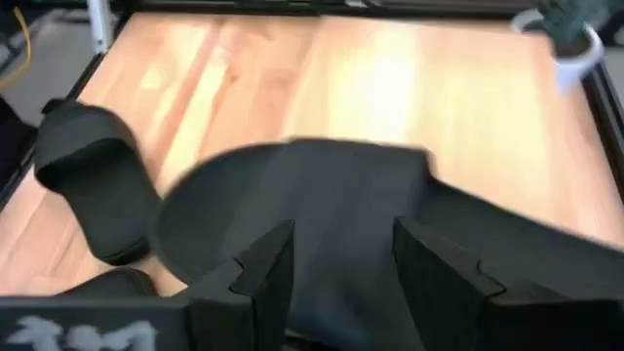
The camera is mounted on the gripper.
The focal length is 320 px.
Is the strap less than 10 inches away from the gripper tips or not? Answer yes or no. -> no
